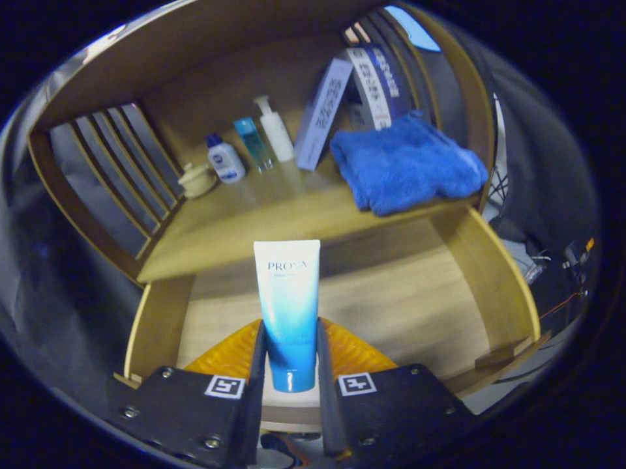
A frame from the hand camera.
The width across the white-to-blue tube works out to 3cm.
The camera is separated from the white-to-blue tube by 12cm.
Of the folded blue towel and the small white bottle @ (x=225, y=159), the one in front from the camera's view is the folded blue towel.
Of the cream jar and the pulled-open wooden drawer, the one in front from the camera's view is the pulled-open wooden drawer.
